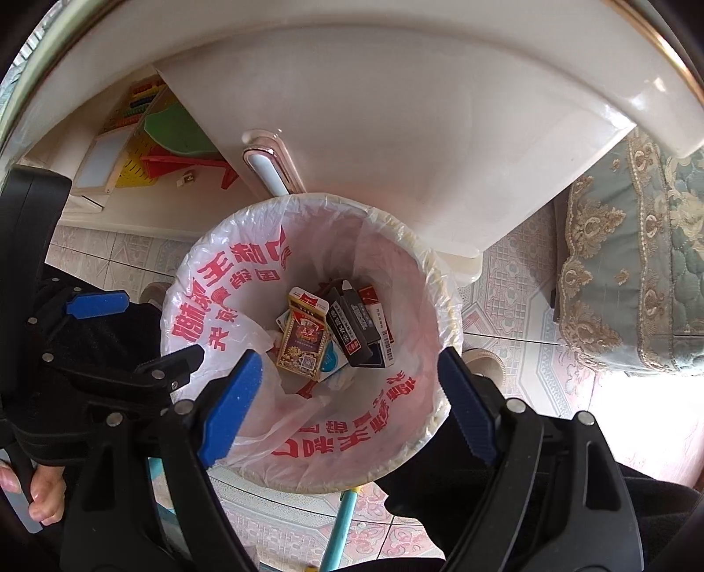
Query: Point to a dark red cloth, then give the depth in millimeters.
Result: No dark red cloth in view, so I can't say.
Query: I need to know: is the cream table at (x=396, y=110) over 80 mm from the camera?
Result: Yes
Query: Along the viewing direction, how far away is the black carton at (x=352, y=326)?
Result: 324 mm
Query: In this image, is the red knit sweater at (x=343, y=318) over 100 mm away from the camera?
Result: I can't answer that: there isn't a red knit sweater in the photo.
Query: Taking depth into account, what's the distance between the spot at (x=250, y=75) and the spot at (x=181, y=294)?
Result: 190 mm
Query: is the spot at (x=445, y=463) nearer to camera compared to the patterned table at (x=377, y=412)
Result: I can't tell, because I don't see any patterned table.
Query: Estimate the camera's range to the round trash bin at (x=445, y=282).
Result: 192 mm
